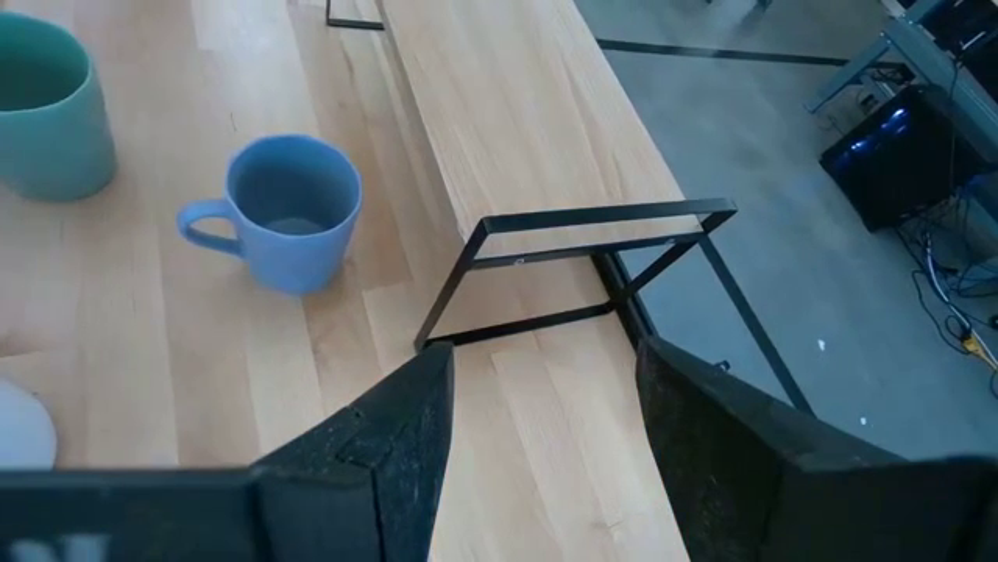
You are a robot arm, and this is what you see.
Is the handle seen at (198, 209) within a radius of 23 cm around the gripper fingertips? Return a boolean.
False
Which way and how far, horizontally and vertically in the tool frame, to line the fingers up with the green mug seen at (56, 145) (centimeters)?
Left 29.9 cm, up 2.3 cm.
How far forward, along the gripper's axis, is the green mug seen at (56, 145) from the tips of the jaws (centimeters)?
24.4 cm.
